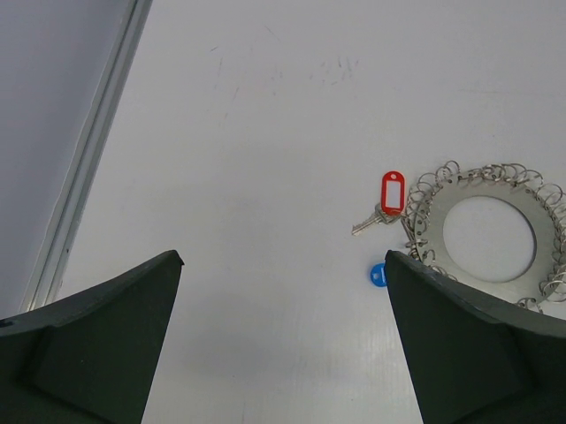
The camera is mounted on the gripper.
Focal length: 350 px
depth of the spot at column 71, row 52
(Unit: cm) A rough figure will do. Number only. 43
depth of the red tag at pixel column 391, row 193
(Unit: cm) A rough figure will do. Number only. 35
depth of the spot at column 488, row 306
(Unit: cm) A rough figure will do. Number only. 9
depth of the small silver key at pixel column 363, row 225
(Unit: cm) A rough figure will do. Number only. 34
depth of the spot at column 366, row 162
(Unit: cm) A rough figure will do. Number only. 36
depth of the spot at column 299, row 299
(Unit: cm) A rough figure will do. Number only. 32
